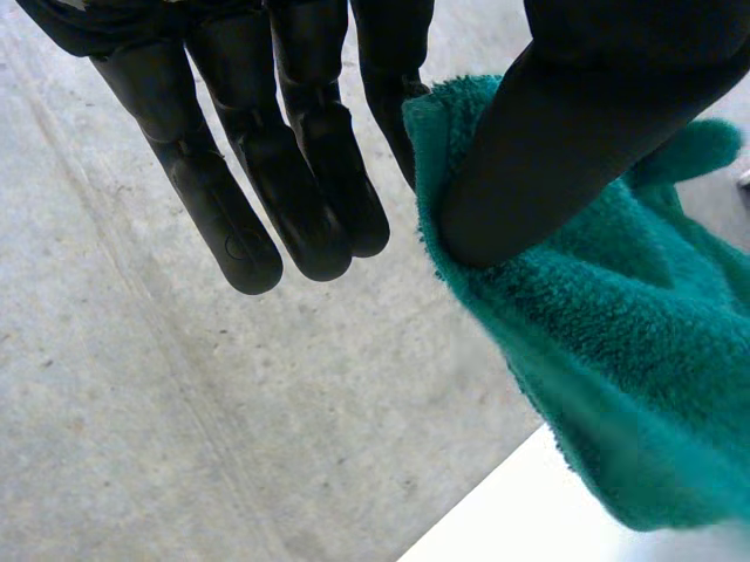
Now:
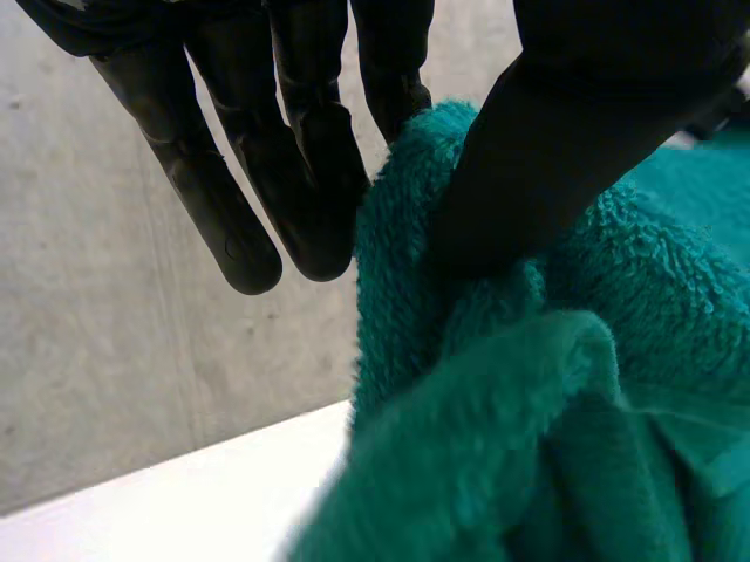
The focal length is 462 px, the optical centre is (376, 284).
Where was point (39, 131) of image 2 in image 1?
[74, 378]
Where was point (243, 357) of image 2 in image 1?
[328, 514]
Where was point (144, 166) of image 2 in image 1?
[175, 368]
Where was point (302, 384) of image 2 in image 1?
[397, 517]
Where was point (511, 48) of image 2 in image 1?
hidden
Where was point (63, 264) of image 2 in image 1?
[131, 493]
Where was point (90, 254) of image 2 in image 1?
[153, 473]
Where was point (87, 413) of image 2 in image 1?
out of view
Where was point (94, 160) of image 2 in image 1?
[129, 383]
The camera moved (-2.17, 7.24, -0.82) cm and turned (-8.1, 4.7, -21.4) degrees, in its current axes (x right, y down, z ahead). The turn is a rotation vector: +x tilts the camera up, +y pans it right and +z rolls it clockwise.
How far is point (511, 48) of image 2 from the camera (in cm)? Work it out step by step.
Match in image 1: hidden, so can't triangulate
Depth: about 99.5 cm
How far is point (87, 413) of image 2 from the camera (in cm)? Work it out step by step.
Match in image 1: out of view, so can't triangulate
Depth: about 59.4 cm
